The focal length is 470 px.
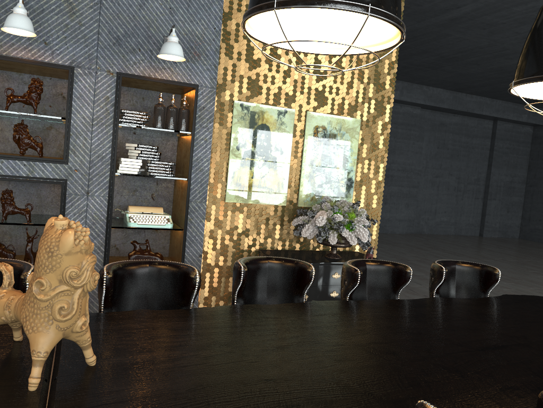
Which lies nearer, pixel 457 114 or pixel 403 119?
pixel 403 119

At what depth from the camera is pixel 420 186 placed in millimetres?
14490

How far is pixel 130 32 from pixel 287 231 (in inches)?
103

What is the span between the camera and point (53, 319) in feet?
4.72

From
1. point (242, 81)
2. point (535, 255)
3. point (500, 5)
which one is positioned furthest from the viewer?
point (535, 255)

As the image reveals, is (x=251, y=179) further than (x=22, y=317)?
Yes

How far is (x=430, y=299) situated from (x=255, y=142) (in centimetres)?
273

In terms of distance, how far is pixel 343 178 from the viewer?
5.53 meters

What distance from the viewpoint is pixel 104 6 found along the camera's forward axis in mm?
4145

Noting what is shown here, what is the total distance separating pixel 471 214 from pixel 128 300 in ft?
48.9

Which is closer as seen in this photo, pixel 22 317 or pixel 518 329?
pixel 22 317

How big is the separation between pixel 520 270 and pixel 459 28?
201 inches

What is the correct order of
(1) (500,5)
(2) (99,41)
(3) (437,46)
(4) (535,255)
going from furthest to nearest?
1. (4) (535,255)
2. (3) (437,46)
3. (1) (500,5)
4. (2) (99,41)

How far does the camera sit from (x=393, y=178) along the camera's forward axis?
45.5ft

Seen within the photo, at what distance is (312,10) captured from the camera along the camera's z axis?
80.8 inches

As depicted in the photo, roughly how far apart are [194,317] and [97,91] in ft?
9.11

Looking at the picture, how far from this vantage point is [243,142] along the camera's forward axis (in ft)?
16.4

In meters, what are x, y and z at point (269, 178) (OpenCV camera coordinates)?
(-0.03, -0.23, 5.16)

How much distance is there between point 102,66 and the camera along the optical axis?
4.19m

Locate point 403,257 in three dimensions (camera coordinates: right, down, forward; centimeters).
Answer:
(279, 124, 993)

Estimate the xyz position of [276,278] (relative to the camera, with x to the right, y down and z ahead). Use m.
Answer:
(0.03, 0.48, 2.87)

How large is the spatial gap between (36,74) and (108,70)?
0.79m

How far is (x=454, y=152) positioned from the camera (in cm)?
1486
